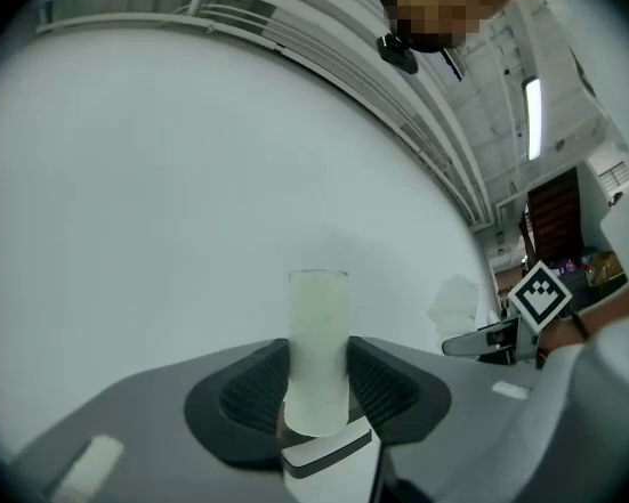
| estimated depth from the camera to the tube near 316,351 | 10cm. |
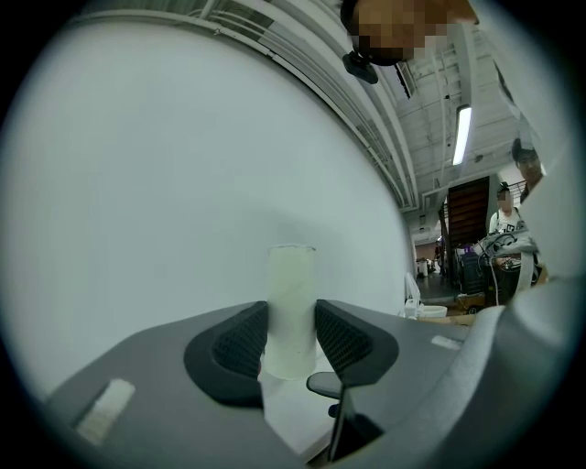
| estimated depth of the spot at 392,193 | 235cm. |
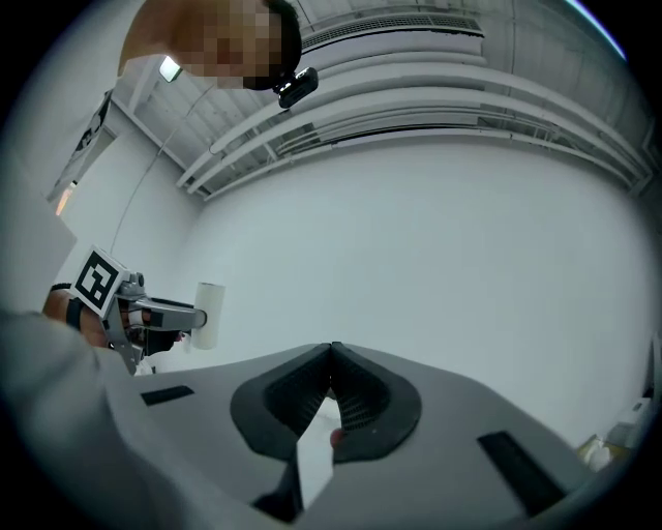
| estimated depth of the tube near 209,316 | 19cm. |
